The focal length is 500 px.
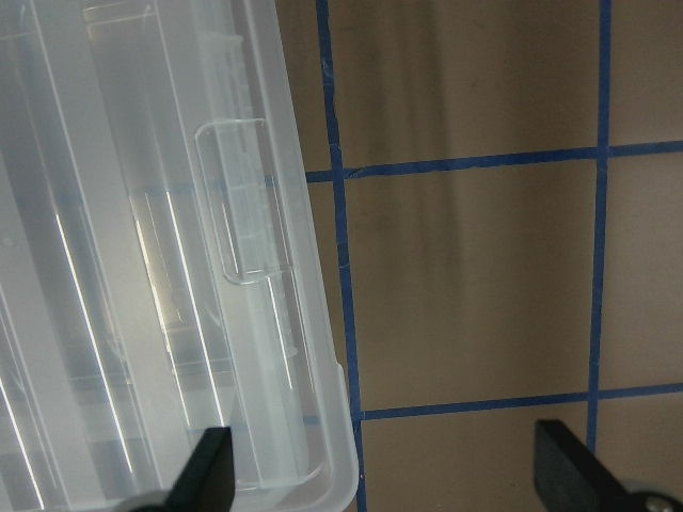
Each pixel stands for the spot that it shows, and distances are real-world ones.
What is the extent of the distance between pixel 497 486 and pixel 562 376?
13.9cm

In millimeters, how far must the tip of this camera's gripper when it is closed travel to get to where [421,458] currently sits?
388

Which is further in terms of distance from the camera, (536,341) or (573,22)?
(536,341)

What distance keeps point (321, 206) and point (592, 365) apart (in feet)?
1.014

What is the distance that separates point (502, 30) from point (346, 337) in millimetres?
304

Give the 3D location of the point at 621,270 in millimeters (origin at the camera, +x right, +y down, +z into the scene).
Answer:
(261, 14, 466)

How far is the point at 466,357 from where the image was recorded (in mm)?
485

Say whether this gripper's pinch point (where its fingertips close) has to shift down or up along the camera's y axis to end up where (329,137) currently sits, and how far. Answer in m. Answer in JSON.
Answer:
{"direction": "up", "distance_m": 0.161}

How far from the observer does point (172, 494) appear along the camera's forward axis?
11.2cm

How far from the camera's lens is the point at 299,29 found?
41.1cm

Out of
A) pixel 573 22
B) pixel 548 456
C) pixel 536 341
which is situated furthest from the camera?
pixel 536 341

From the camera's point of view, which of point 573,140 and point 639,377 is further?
point 639,377

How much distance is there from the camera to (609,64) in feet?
1.388

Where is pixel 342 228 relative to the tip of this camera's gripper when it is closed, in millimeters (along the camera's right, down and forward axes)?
(-13, -82, 291)

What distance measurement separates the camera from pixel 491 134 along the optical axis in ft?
1.428

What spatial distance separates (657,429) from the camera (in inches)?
19.97

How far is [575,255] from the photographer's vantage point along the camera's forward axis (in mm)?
462

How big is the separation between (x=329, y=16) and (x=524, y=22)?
16.3cm

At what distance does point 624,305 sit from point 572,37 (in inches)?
9.87

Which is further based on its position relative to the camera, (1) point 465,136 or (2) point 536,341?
(2) point 536,341

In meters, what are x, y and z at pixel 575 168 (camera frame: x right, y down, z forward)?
(0.207, -0.079, 0.443)

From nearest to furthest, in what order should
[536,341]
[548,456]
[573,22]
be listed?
[548,456], [573,22], [536,341]

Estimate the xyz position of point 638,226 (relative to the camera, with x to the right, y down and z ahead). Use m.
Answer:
(0.272, -0.027, 0.457)

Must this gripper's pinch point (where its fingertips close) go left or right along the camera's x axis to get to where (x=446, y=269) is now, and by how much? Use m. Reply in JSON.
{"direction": "right", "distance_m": 0.084}

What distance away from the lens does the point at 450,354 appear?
48.4cm

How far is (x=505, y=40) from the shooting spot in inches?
16.43

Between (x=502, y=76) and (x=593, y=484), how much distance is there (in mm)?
382
